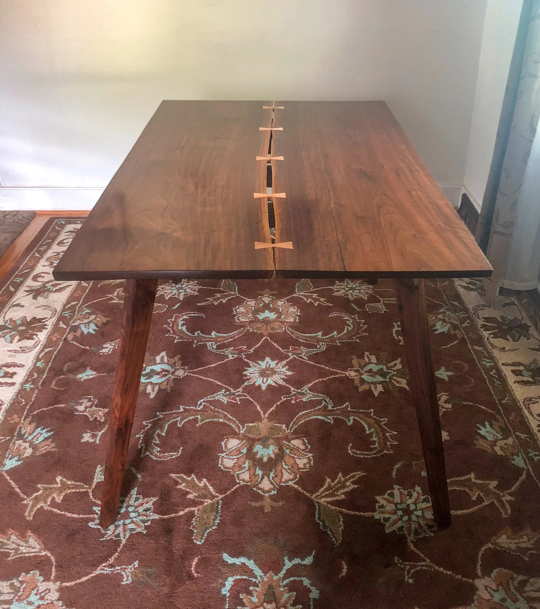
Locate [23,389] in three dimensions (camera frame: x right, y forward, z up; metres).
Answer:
(-0.76, 1.49, -0.26)

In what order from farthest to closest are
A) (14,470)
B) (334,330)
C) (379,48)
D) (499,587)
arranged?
1. (379,48)
2. (334,330)
3. (14,470)
4. (499,587)

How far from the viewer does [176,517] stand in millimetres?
1137

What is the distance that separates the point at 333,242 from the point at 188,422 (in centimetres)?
71

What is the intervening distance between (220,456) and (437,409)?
22.6 inches

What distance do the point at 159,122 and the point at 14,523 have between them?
1.31 metres

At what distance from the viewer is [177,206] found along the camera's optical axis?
115cm

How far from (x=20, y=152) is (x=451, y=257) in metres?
2.32

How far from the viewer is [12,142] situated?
7.98ft

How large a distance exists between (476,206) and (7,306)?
2.09 m

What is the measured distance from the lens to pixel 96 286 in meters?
2.02

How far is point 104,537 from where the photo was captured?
110 centimetres

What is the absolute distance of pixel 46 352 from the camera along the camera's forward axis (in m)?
1.65

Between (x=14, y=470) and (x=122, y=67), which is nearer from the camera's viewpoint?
(x=14, y=470)

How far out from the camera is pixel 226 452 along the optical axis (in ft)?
4.24

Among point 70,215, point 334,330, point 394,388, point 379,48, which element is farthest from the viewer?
point 70,215

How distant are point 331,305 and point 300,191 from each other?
73cm

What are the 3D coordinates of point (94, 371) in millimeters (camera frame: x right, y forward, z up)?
(-567, 1565, -215)

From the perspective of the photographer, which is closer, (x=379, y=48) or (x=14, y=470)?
(x=14, y=470)

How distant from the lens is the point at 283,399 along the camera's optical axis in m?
1.45

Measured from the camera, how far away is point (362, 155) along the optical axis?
1444 millimetres

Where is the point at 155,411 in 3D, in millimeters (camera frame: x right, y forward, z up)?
(-336, 1420, -314)
